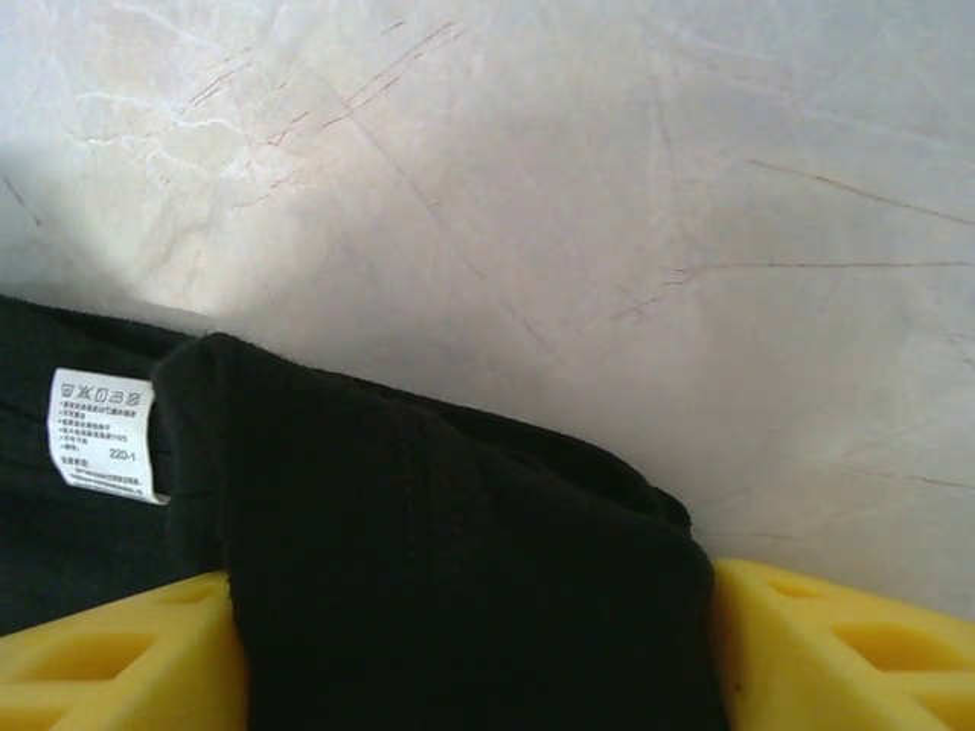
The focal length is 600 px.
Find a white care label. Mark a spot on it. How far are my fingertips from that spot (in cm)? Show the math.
Where the fingertips would meet: at (489, 593), depth ≈ 9.3 cm
White care label: at (105, 434), depth ≈ 12.3 cm
Ahead = object depth - fingertip depth = 12.3 - 9.3 = 3.0 cm
Right of the fingertips ≈ -7.9 cm
Down from the fingertips ≈ -2.1 cm
Total distance = √(ahead² + right² + down²) = √(3.0² + (-7.9)² + (-2.1)²) = 8.7 cm
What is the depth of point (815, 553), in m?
0.086
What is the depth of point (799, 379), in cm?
8.4
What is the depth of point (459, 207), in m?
0.101
